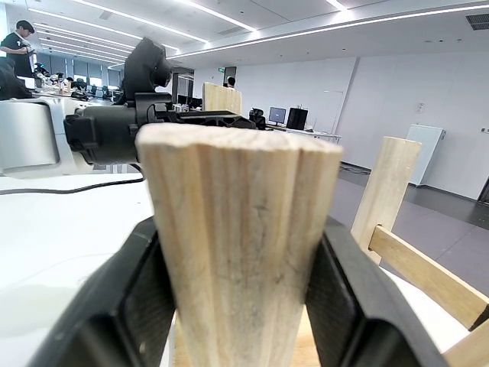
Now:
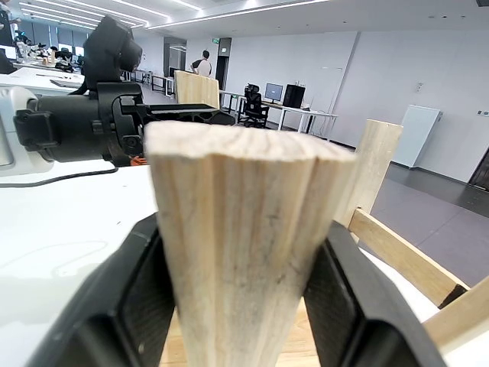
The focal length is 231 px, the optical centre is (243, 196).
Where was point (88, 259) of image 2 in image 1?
hidden
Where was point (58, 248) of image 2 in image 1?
[81, 253]
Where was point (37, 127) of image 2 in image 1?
[83, 128]
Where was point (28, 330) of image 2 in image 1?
hidden
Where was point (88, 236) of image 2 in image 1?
[109, 242]
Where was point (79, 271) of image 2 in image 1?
hidden
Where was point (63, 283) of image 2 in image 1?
hidden
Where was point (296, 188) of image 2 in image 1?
moved
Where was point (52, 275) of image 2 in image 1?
[76, 276]
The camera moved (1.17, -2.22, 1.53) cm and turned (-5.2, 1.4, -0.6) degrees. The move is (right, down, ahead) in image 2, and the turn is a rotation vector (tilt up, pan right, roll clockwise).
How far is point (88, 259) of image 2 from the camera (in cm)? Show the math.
In image 1: hidden, so can't triangulate
Depth: about 29.4 cm
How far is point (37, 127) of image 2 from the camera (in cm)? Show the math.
In image 1: (83, 128)
Lens distortion: small
Corrected for the turn = (83, 128) rotated by (5.2, -1.4, 0.6) degrees = (70, 101)
Parallax in x = 70 - 37 = 33 px
Pixels from centre = 70 - 243 = -173 px
Depth = (focal length * move right - pixels from centre * move ahead) / parallax = (231 * 1.17 - (-173) * 1.53) / 33 = (270.27 - (-264.69)) / 33 = 534.96 / 33 = 16.2 cm
